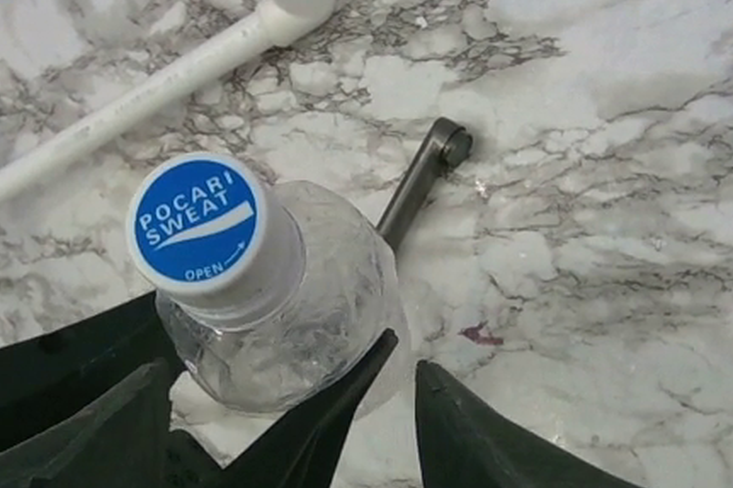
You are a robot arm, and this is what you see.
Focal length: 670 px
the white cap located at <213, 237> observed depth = 4.9 inches
